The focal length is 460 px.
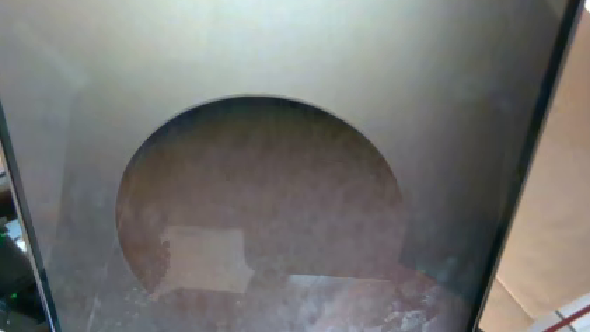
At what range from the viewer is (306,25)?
2.57 inches

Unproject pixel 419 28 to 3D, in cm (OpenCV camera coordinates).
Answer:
(1.7, -1.9, 6.6)

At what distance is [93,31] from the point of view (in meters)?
0.064

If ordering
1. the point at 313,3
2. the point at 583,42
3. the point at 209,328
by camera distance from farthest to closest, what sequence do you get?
the point at 583,42 → the point at 209,328 → the point at 313,3

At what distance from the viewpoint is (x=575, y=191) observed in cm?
87.1

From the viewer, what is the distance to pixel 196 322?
0.275 feet

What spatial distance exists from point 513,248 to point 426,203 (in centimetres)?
93.5

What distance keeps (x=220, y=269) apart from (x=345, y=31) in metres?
0.045

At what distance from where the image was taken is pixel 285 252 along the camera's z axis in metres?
0.079

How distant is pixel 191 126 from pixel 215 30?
0.59 inches

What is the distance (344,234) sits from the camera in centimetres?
7.8

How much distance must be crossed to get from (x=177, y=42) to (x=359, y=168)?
0.111 feet

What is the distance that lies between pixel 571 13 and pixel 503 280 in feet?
3.169

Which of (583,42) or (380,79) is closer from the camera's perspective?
(380,79)

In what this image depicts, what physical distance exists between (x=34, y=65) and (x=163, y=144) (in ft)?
0.072

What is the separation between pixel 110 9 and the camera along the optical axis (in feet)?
0.207

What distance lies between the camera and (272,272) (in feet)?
0.264

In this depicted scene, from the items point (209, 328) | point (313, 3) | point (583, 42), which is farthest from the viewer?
point (583, 42)

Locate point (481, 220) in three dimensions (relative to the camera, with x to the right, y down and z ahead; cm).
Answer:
(3.1, 0.9, 7.7)

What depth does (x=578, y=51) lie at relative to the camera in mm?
835

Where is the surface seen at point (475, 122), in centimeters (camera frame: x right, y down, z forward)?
(2.7, -0.6, 7.1)
